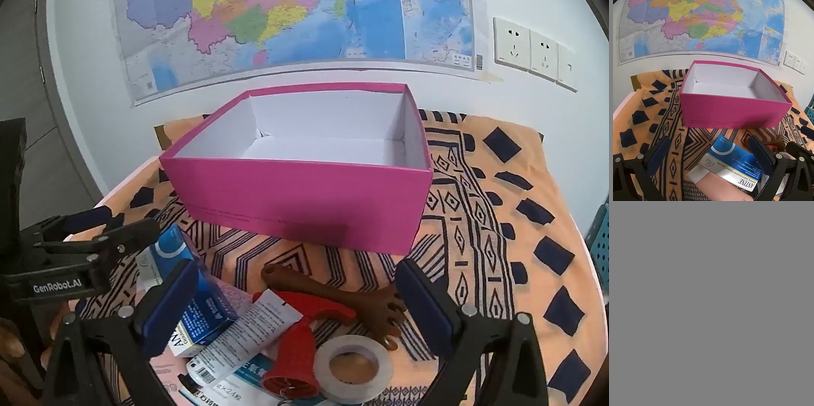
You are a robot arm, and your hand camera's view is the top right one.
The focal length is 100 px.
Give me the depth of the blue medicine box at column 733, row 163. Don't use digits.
twelve centimetres

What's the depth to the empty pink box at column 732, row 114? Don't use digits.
twenty-one centimetres

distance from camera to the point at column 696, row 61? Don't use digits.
thirty-six centimetres

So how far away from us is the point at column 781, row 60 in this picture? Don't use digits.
thirty-nine centimetres

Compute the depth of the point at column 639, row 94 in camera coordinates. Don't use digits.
thirty-two centimetres

